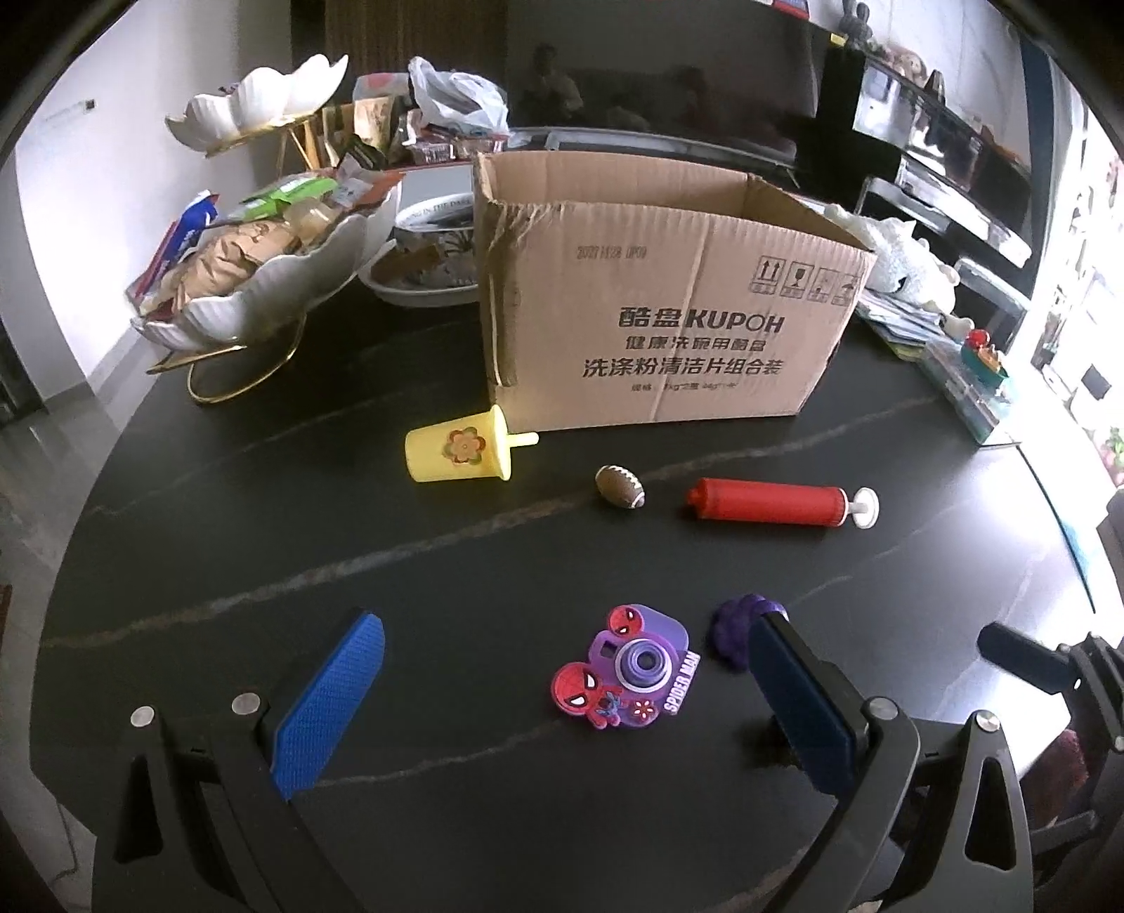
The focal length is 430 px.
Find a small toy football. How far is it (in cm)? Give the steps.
Position in the image: (620, 487)
Edge pixels: (595, 482), (644, 492)
Size in pixels = √((644 - 595)² + (492 - 482)²) = 50 px
Actual size ≈ 2.8 cm
Distance = focal length × actual size / size in pixels = 430 × 2.8 / 50 = 24.1 cm
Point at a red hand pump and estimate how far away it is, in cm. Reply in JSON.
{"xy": [773, 503], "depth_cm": 23.2}
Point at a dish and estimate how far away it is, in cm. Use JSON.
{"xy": [422, 278], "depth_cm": 36.6}
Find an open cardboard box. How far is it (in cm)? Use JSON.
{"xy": [668, 296], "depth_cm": 20.3}
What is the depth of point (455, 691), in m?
0.183
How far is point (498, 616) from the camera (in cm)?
20.7
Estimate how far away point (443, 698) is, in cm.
18.0
